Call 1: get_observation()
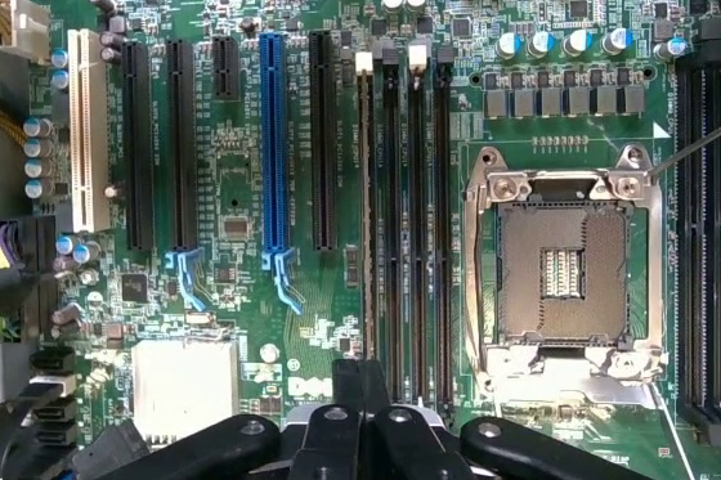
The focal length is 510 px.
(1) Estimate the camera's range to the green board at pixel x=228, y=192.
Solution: 22.2 cm
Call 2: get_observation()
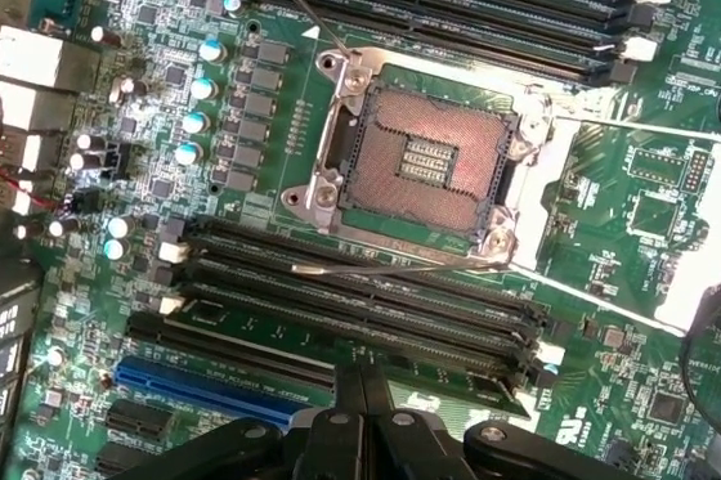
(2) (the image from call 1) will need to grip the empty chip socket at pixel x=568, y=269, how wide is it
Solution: 4.9 cm
